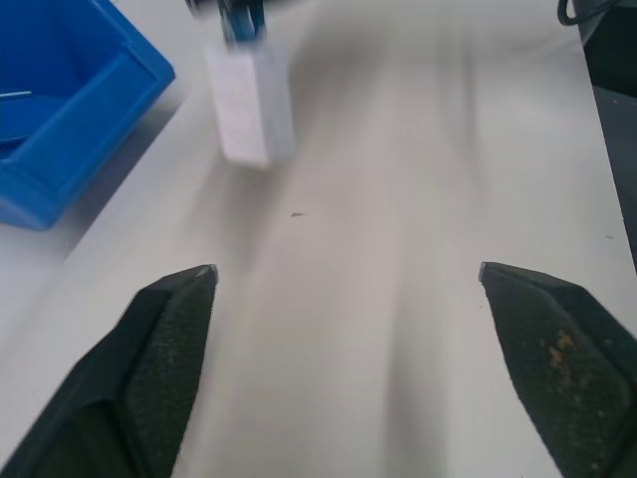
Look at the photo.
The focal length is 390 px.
Q1. Pick the nearer of pixel (434, 47) and pixel (74, 120). Format: JSON
A1. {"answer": "pixel (74, 120)"}

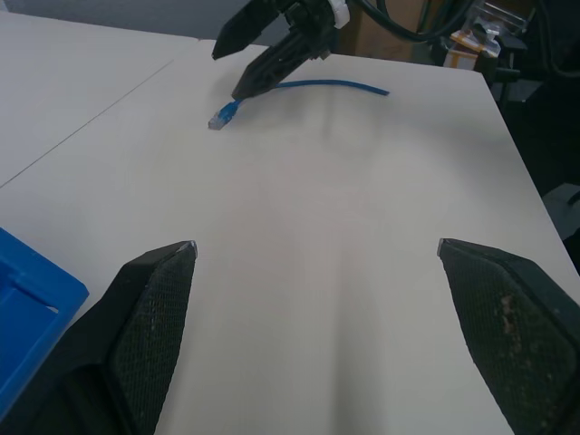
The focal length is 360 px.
Q2. Pick the nearer of pixel (113, 412) and pixel (497, 152). Format: JSON
A2. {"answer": "pixel (113, 412)"}

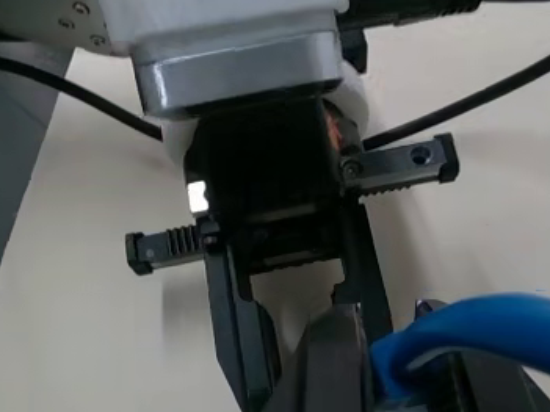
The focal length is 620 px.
Q3. Pick the nearer of pixel (405, 129) and pixel (337, 185). Format: JSON
A3. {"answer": "pixel (337, 185)"}

